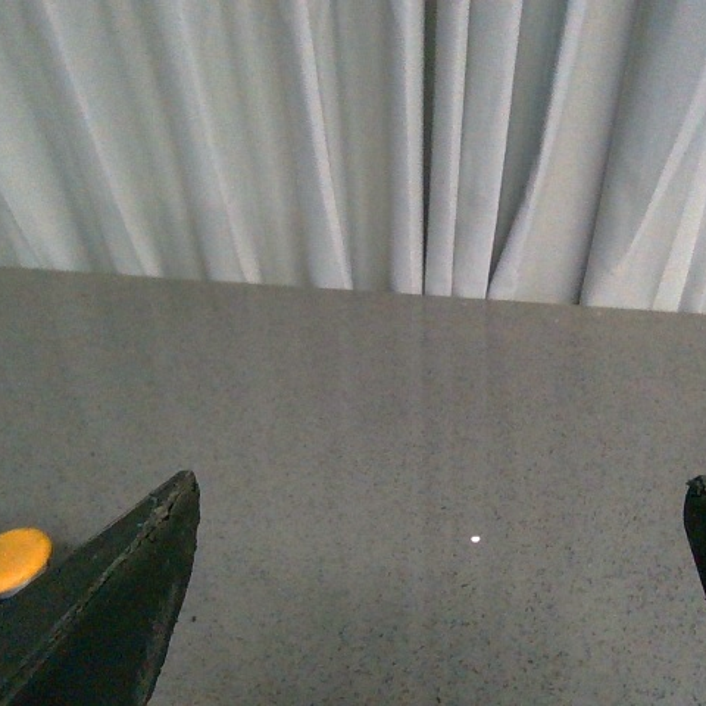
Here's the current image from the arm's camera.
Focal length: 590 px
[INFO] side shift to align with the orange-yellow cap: left by 19.8 centimeters
